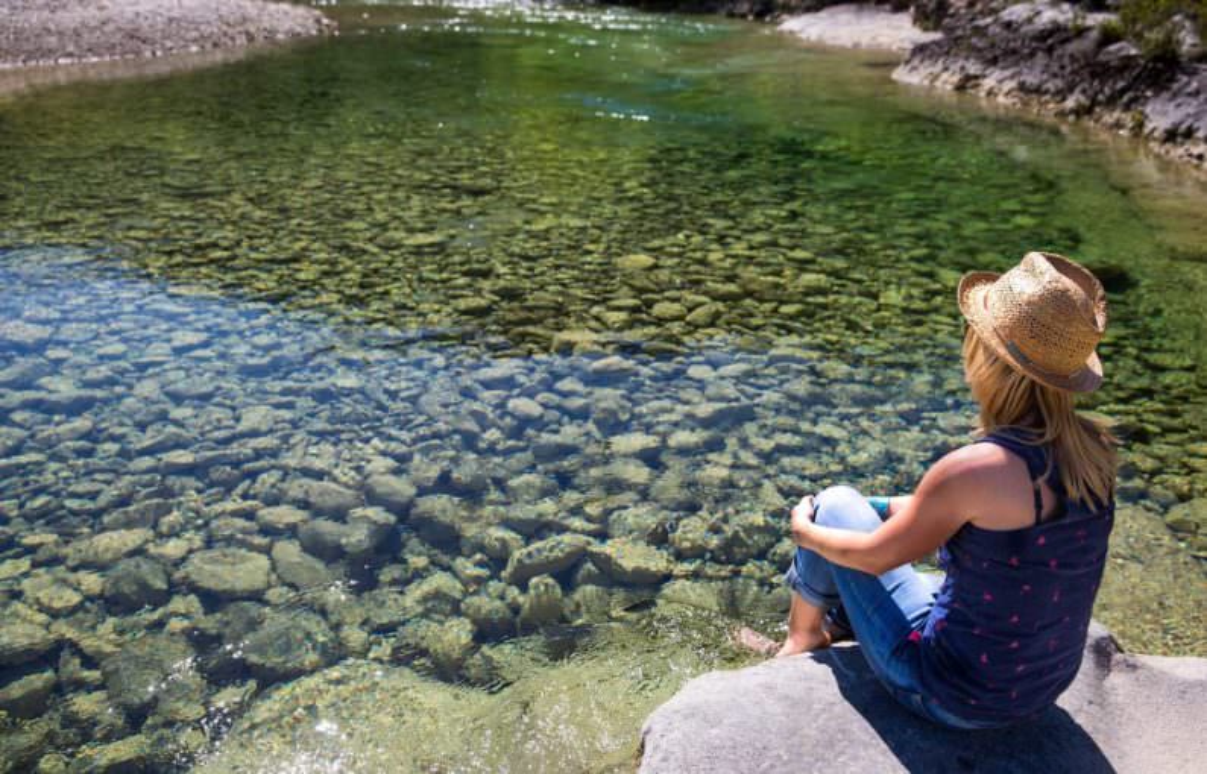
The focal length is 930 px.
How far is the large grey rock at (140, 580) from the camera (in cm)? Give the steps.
Endpoints: (104, 584), (169, 584)
Physical size ≈ 31.1 cm
Size in the image = 169 − 104 = 65 px
Depth = focal length × physical size / size in the image = 930 × 31.1 / 65 = 445.0 cm
